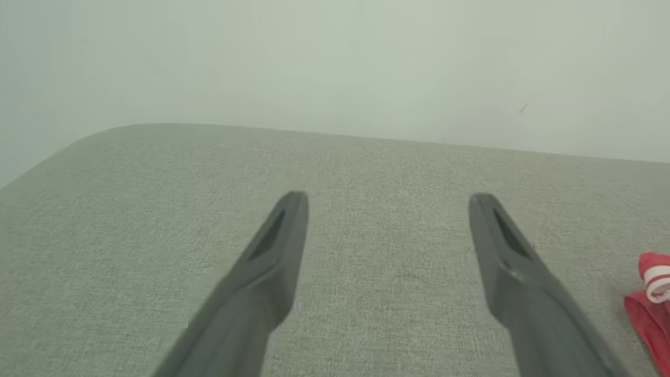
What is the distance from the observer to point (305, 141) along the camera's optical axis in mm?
450

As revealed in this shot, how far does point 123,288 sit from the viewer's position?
260mm

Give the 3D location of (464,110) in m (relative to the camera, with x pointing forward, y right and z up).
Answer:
(0.631, 0.209, 0.126)

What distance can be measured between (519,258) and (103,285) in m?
0.264

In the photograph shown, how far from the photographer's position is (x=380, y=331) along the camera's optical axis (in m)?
0.229

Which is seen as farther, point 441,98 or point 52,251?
point 441,98

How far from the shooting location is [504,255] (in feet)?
0.262

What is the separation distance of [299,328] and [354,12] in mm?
484

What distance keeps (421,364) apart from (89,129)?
27.76 inches

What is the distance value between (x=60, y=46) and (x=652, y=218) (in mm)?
811

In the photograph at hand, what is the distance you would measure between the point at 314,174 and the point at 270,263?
297 millimetres

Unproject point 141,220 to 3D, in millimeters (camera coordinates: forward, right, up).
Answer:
(321, -148, -25)

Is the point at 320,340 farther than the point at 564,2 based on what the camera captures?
No

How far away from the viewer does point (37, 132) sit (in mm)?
725

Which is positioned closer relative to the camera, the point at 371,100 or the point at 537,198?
the point at 537,198

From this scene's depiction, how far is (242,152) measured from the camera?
42.4cm

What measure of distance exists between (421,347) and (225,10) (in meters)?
0.550

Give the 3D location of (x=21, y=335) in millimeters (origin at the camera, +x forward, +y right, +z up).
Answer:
(233, -175, -82)

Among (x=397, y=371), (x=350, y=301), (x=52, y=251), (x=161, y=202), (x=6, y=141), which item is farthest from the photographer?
(x=6, y=141)

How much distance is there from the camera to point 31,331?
0.236 metres

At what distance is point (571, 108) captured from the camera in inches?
24.03

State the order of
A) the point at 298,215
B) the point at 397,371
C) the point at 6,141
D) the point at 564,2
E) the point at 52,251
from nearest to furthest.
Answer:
1. the point at 298,215
2. the point at 397,371
3. the point at 52,251
4. the point at 564,2
5. the point at 6,141

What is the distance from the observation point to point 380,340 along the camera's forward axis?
224mm
